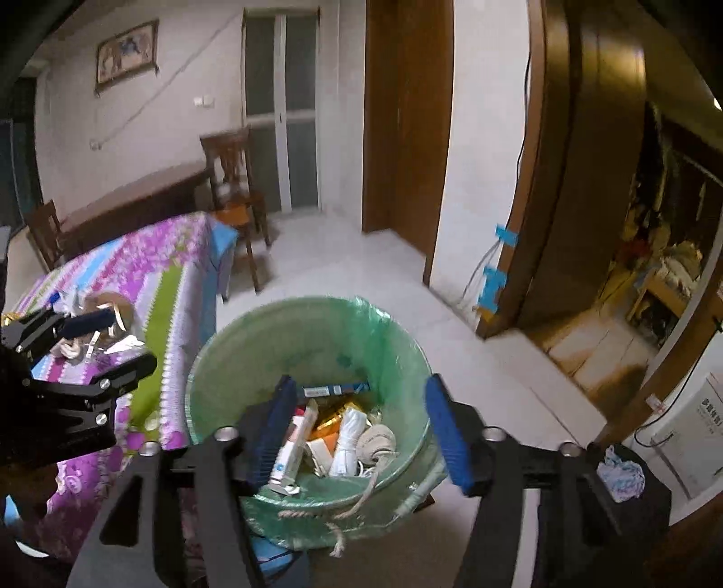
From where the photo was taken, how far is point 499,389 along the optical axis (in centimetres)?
107.3

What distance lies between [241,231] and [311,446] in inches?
53.65

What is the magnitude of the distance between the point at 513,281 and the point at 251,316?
1161 millimetres

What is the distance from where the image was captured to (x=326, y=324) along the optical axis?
0.361 metres

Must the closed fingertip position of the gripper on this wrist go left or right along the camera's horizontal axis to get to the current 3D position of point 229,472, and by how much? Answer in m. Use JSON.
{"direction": "left", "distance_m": 0.036}

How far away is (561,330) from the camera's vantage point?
1.363 m

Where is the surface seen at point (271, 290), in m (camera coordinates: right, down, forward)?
(-0.533, -0.113, 1.598)

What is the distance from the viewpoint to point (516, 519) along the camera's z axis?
1.61 inches

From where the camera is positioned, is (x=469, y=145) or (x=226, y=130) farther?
(x=226, y=130)

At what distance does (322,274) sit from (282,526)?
1646 millimetres

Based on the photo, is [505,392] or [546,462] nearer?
[546,462]

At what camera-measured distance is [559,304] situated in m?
1.374

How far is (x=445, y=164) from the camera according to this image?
1202 millimetres

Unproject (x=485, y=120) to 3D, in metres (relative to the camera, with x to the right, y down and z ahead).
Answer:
(0.523, -0.793, 0.883)

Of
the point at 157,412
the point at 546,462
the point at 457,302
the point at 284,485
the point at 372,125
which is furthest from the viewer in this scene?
the point at 372,125

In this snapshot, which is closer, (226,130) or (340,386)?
(340,386)

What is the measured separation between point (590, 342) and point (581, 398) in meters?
0.509

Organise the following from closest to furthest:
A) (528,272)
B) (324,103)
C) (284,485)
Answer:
(284,485) → (528,272) → (324,103)

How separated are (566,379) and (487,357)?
0.467m

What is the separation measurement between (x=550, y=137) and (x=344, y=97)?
5.960 ft

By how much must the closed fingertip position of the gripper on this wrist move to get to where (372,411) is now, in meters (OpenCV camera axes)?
(0.014, 0.102, 0.231)

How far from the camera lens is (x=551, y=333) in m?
1.348

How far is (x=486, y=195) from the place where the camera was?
104.7 centimetres

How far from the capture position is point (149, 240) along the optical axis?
50.6 centimetres

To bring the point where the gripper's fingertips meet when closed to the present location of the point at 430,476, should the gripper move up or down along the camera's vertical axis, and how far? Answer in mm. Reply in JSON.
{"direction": "down", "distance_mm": 99}

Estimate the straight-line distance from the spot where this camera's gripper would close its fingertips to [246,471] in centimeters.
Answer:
7.6

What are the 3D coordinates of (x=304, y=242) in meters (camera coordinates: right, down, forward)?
(-0.448, -0.531, 2.119)
